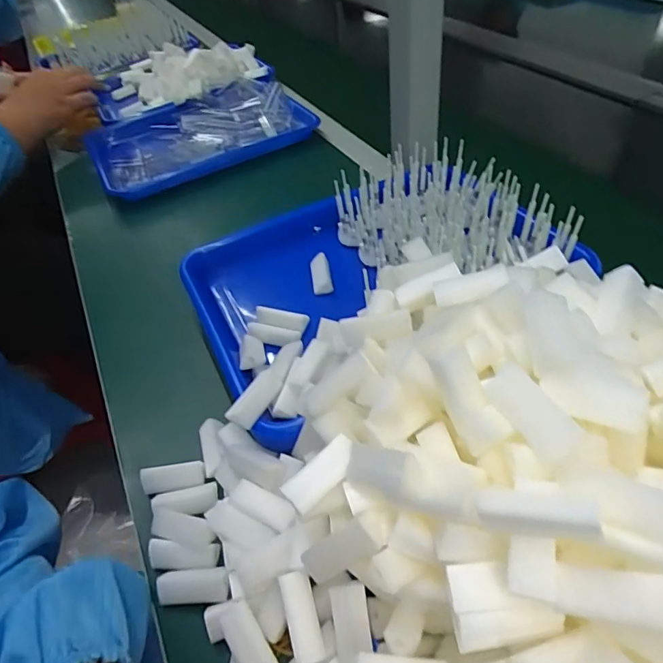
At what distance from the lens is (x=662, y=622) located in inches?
6.74

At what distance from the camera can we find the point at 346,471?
25.6 centimetres

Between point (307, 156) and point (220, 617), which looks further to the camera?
point (307, 156)

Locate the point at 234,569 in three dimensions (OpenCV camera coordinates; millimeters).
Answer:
(-61, 150, 308)

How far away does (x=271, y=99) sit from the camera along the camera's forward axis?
2.643 feet

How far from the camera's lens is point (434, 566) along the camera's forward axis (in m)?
0.238

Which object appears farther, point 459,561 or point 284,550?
point 284,550

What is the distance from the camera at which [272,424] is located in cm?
34.3

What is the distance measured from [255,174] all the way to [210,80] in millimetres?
294

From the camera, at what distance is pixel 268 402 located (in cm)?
35.3

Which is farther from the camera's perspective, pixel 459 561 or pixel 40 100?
pixel 40 100

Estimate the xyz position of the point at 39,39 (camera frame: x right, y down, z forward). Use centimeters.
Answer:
(-77.7, -77.8, 126.2)

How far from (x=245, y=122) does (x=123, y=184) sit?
0.216 m

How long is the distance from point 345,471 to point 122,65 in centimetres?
110.7

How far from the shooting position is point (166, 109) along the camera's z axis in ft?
2.753

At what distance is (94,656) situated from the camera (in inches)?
9.44

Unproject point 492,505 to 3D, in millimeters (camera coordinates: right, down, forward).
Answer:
(66, 71, 196)

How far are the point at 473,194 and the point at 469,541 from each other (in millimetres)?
353

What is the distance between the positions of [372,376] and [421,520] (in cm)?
8.5

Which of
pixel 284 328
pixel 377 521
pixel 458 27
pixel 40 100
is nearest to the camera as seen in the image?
pixel 377 521

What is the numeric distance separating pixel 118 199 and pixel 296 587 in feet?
1.940

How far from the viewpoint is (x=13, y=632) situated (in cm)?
24.0

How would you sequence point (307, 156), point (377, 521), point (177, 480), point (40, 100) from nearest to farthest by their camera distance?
point (377, 521), point (177, 480), point (307, 156), point (40, 100)
